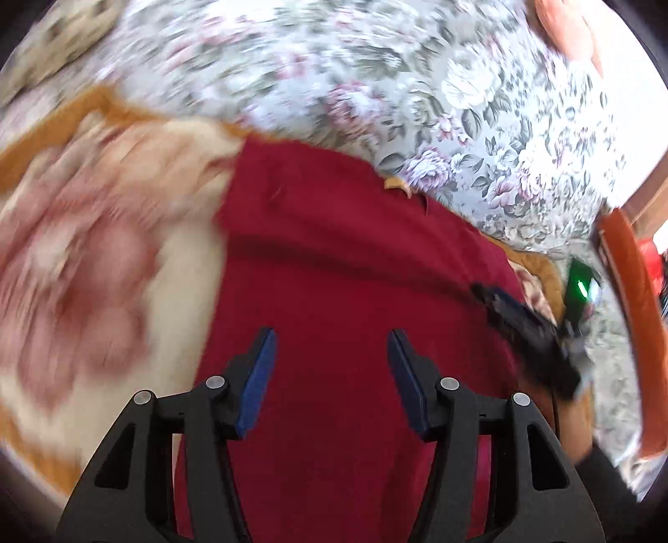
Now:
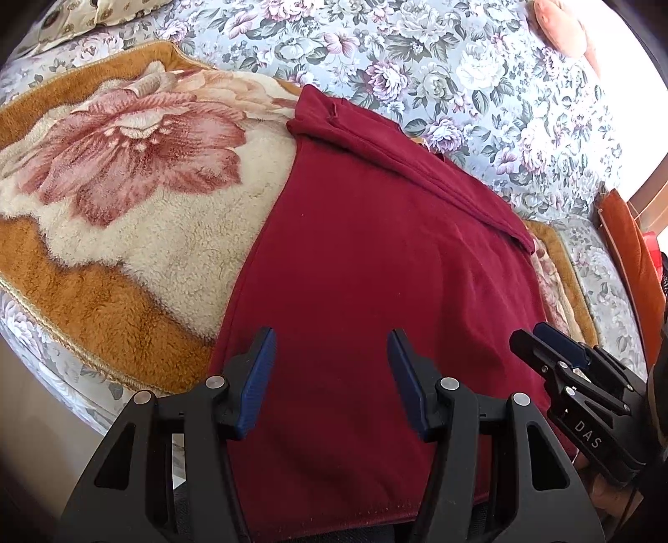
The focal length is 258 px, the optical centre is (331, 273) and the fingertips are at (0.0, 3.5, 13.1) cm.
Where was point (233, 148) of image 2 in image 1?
[142, 288]
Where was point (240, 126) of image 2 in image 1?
[155, 237]
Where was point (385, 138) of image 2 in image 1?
[344, 210]
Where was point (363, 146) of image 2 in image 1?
[308, 241]
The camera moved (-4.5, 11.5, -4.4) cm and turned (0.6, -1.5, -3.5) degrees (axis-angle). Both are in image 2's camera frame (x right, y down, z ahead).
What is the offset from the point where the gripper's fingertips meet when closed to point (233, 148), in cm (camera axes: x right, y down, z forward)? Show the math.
Same point in image 1: (142, 288)
Lens distortion: too large to triangulate
Depth ~ 19.5 cm
Right of the camera ~ -8.5 cm
Down from the camera ~ -10.9 cm
From the fingertips = (right, down, depth) - fingertips = (-8.5, -10.9, 19.5) - (0.0, 3.5, 13.1) = (-8.5, -14.4, 6.4) cm
Would closing now pinch that exact spot? no
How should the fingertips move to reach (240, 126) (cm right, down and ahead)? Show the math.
Same point in image 1: (155, 237)
Lens distortion: too large to triangulate
Depth ~ 22.5 cm
Right of the camera ~ -9.4 cm
Down from the camera ~ -15.3 cm
From the fingertips = (right, down, depth) - fingertips = (-9.4, -15.3, 22.5) - (0.0, 3.5, 13.1) = (-9.4, -18.8, 9.4) cm
Would closing now pinch that exact spot? no
